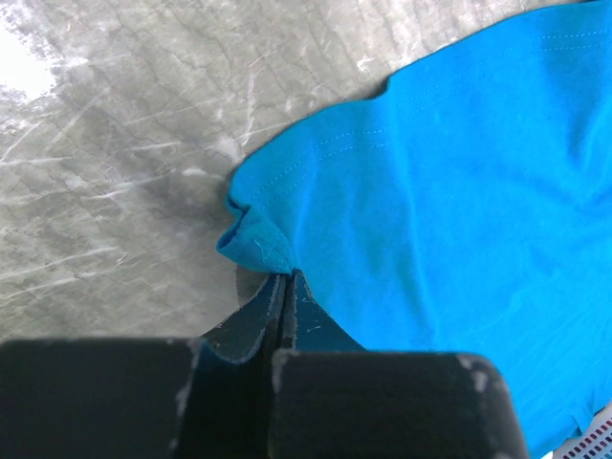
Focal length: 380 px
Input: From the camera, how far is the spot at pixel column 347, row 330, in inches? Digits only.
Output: 8.6
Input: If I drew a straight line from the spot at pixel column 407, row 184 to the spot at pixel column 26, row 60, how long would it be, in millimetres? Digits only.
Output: 154
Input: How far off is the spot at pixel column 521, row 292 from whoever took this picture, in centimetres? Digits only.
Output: 28.0
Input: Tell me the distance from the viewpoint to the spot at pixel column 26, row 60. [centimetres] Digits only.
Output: 10.6
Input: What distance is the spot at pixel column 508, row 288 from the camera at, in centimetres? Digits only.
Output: 26.9
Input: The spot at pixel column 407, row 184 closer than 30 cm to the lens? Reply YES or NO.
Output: YES
